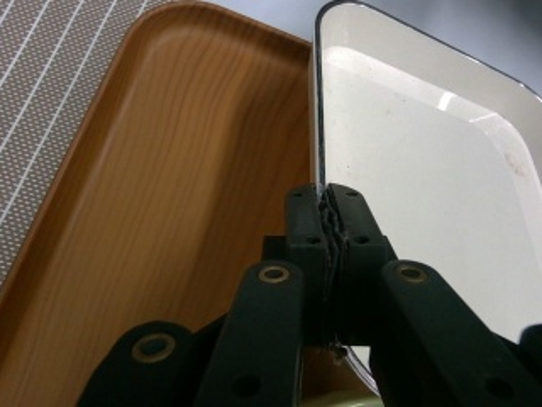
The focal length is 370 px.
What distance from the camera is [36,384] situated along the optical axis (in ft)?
0.446

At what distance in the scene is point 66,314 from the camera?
14.3 cm

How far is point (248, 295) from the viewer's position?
6.7cm

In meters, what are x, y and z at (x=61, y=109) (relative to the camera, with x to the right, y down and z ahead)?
(-0.092, -0.041, 0.164)

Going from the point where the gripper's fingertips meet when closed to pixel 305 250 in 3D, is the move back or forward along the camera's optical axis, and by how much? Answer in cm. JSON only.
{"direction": "back", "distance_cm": 3.6}

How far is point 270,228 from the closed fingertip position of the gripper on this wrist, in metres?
0.059

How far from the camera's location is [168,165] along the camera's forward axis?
166mm

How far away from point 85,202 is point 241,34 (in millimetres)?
108

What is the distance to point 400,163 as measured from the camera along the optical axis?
6.36 inches

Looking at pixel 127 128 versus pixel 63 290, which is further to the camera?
pixel 127 128

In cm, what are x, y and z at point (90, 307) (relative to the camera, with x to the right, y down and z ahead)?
(-7.0, 4.1, 14.6)

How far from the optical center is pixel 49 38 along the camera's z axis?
0.558 feet

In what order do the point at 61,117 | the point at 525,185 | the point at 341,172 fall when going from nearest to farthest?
the point at 341,172 < the point at 61,117 < the point at 525,185

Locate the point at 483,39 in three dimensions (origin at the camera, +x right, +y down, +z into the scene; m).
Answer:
(0.139, -0.107, 0.232)

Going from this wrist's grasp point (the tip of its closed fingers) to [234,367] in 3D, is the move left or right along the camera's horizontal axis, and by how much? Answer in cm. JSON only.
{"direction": "left", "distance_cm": 2.0}

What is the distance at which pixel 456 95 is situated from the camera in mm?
191

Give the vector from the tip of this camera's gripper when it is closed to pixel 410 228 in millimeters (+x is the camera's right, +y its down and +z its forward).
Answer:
(44, 4, 41)

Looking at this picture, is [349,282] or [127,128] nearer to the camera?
[349,282]

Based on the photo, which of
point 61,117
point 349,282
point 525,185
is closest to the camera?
point 349,282

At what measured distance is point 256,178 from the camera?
17.3 cm

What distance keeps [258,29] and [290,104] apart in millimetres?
39

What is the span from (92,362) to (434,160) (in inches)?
6.67

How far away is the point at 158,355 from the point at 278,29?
6.55 inches

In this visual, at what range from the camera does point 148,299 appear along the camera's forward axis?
15.1cm

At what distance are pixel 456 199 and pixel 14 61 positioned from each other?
0.209 meters

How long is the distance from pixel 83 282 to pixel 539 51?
30.6cm
